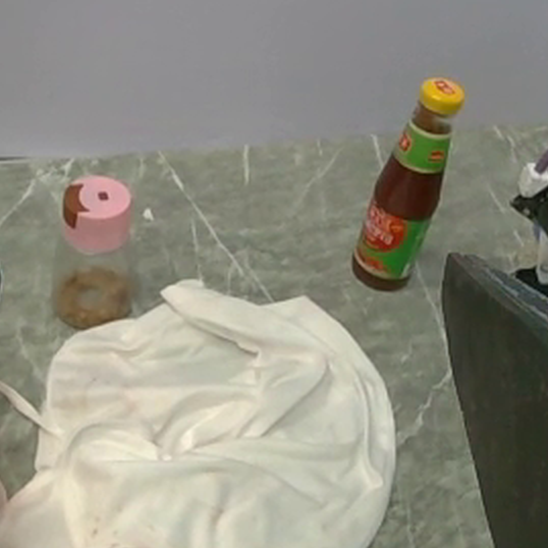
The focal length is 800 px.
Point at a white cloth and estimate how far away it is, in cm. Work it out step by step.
Position in the image: (208, 487)
Opposite edges: (34, 477), (394, 459)
Span in pixels = sqrt((394 - 34)^2 + (477 - 459)^2) = 360 px
Physical span: about 23.9 cm
Depth = focal length * physical span / span in pixels = 800 * 23.9 / 360 = 53.1 cm
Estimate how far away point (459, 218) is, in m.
0.784
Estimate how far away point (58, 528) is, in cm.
45.6
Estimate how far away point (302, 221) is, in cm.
74.3
